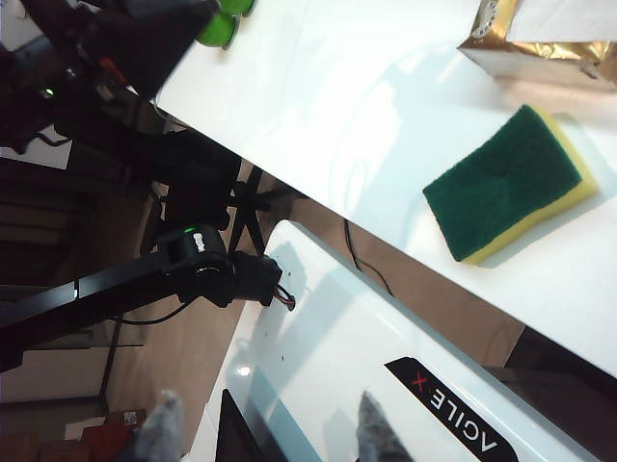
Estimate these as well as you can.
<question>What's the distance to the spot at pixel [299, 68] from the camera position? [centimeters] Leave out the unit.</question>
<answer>61.4</answer>
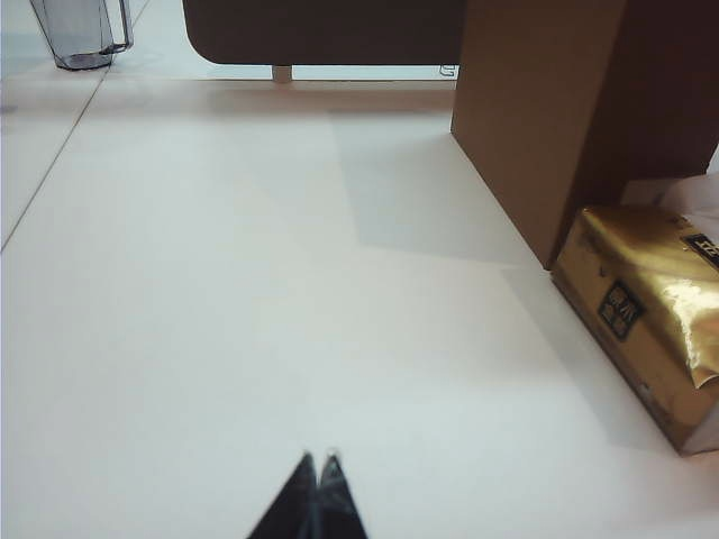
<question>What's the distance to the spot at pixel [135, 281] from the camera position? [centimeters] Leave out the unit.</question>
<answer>31.6</answer>
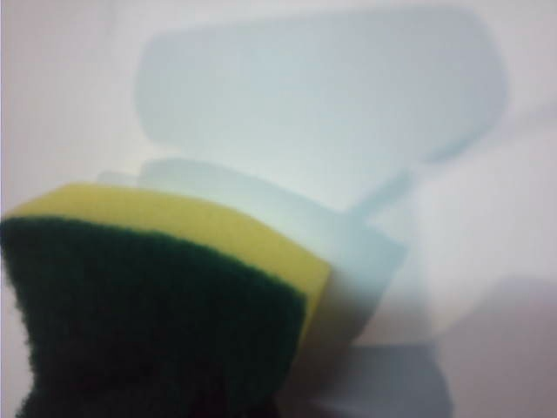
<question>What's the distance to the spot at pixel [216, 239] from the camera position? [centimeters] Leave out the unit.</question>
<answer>8.5</answer>
